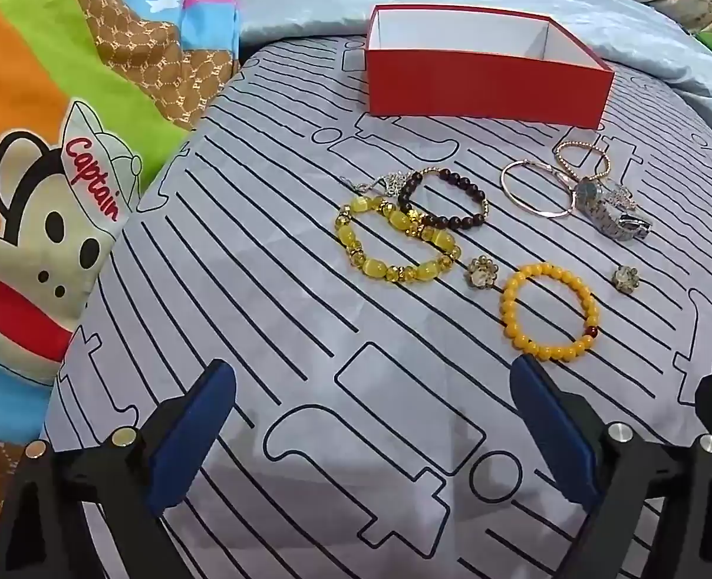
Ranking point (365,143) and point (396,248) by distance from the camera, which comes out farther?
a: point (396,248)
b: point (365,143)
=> b: point (365,143)
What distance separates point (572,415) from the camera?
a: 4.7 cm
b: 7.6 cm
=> b: 7.6 cm
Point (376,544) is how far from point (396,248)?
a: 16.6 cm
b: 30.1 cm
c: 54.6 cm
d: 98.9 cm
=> a: 16.6 cm
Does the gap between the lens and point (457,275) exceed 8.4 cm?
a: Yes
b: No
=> a: Yes
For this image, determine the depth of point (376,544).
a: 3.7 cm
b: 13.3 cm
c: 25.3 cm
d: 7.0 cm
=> b: 13.3 cm
